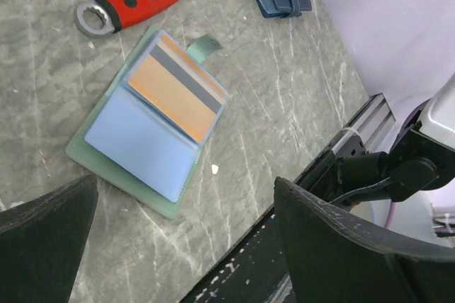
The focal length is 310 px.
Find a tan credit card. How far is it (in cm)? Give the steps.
Position in the image: (169, 78)
Edge pixels: (144, 56), (215, 118)
Apparent size = sqrt((215 - 144)^2 + (118 - 56)^2) = 94 px
True size ≈ 8.7 cm
Depth = focal length * true size / apparent size = 310 * 8.7 / 94 = 28.7 cm
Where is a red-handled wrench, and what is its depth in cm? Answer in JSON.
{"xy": [136, 1], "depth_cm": 28.1}
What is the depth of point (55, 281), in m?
0.107
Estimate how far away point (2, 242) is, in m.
0.078
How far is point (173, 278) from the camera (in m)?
0.254
